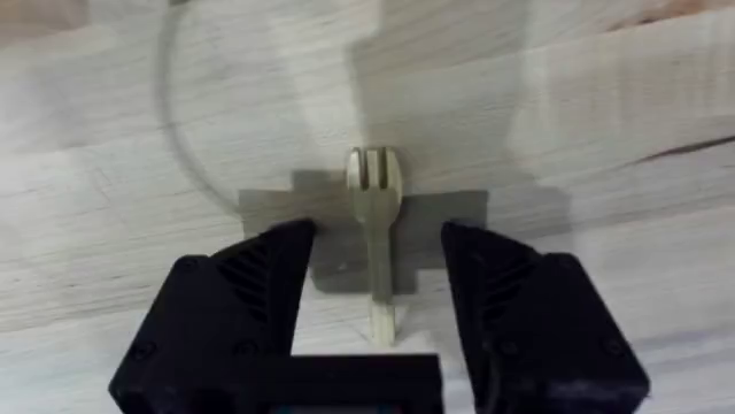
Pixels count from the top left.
Which is at a greater distance from the camera, the spot at (x=59, y=78) or the spot at (x=48, y=270)?
the spot at (x=48, y=270)
what is distance between the spot at (x=59, y=78) and the wooden fork at (x=376, y=207)
In inches, please.
approximately 5.7 inches
Measured from the camera, is the spot at (x=31, y=205) farther than the spot at (x=543, y=73)? Yes or no?
yes
Need depth of the wooden fork at (x=376, y=207) from the camera. In inches, please.
approximately 7.6 inches
